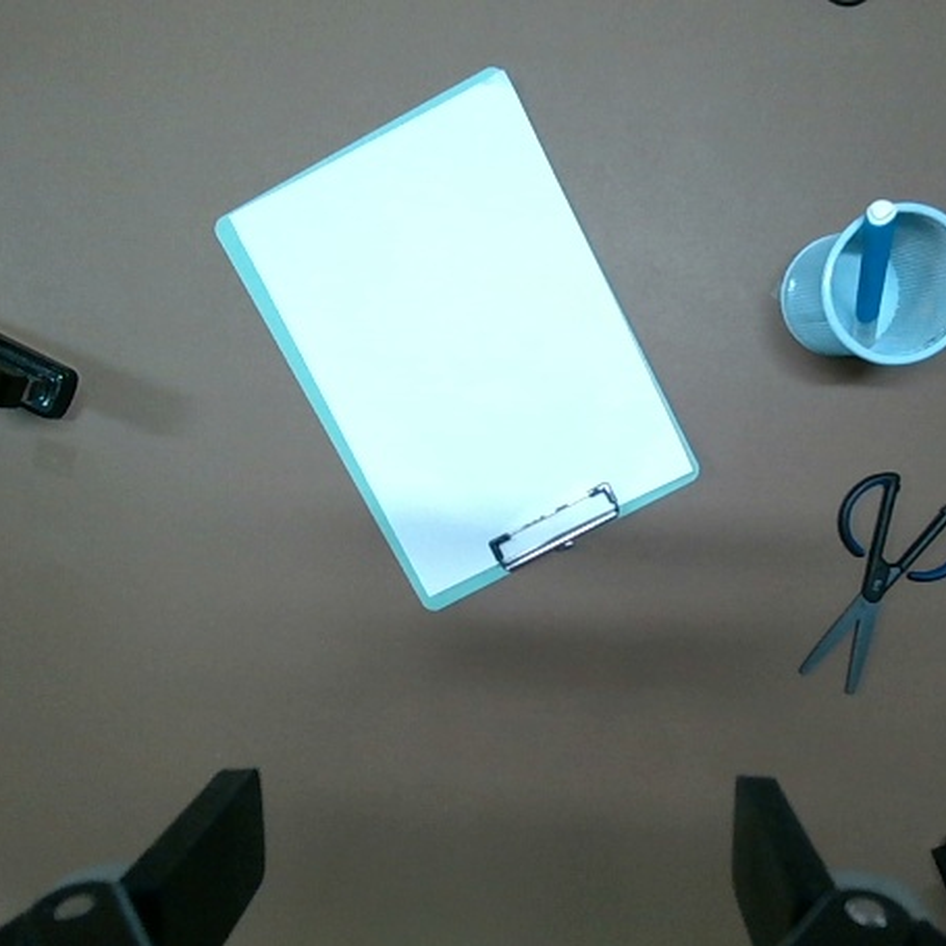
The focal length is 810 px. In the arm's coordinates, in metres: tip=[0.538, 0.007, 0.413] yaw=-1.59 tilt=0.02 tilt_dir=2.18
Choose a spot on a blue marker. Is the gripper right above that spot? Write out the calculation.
Blue marker: pixel (878, 223)
Going straight down, the gripper lands at: (545, 513)
Error right in the image ≈ 0.183 m
Error up in the image ≈ 0.172 m
Image right, in the arm's axes = (cos(yaw), sin(yaw)) = (cos(-1.59), sin(-1.59)) = (-0.019, -1.000)
Image up, in the arm's axes = (-sin(yaw), cos(yaw)) = (1.000, -0.019)
Move = error right · image right + error up · image up = 0.183 · (-0.019, -1.000) + 0.172 · (1.000, -0.019) = (0.169, -0.186) m
Goal = tip + move = (0.538, 0.007) + (0.169, -0.186) = (0.707, -0.179) m
Distance to move = √(0.169² + (-0.186)²) = 0.251 m
Lined up (within 0.02 m)? 0.251 ≥ 0.02, so no
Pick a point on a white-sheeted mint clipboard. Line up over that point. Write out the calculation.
White-sheeted mint clipboard: pixel (421, 271)
Going straight down, the gripper lands at: (545, 513)
Error right in the image ≈ -0.082 m
Error up in the image ≈ 0.168 m
Image right, in the arm's axes = (cos(yaw), sin(yaw)) = (cos(-1.59), sin(-1.59)) = (-0.019, -1.000)
Image up, in the arm's axes = (-sin(yaw), cos(yaw)) = (1.000, -0.019)
Move = error right · image right + error up · image up = -0.082 · (-0.019, -1.000) + 0.168 · (1.000, -0.019) = (0.170, 0.079) m
Goal = tip + move = (0.538, 0.007) + (0.170, 0.079) = (0.708, 0.086) m
Distance to move = √(0.170² + 0.079²) = 0.187 m
Lined up already (within 0.02 m)? 0.187 ≥ 0.02, so no
